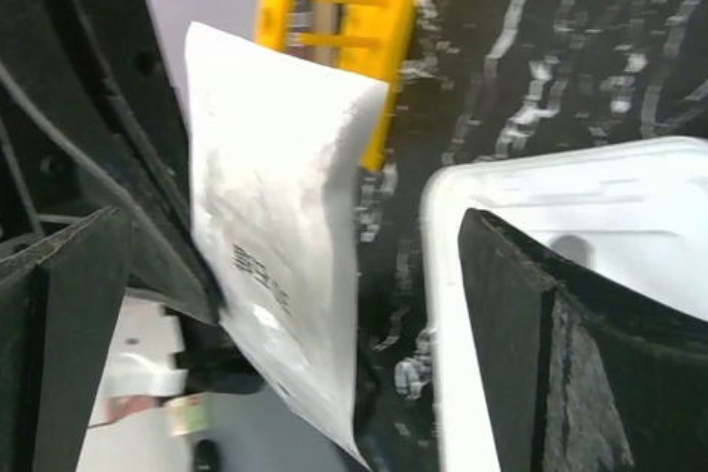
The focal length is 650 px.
1. Would lining up on the white lid at (616, 227) mean heading right? (Y/N)
Y
2. What depth would a depth sensor at the camera report for the white packet at (282, 183)? I need it in centimeters. Roughly is fine.
about 13 centimeters
3. In the direction the gripper is pointing, how far off is the white lid at (616, 227)? I need it in centimeters. Roughly is fine.
about 9 centimeters
